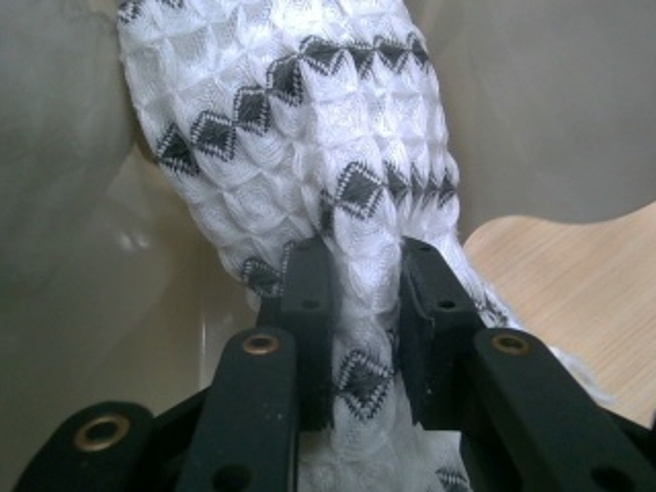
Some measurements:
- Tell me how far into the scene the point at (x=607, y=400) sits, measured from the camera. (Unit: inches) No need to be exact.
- approximately 7 in
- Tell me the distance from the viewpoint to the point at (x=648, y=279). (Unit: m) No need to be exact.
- approximately 0.20 m
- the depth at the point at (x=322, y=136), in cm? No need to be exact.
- approximately 9 cm
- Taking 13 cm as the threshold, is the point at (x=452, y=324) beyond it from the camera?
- no
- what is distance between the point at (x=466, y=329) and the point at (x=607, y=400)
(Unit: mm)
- approximately 142 mm
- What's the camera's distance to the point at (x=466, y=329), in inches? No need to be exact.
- approximately 3 in
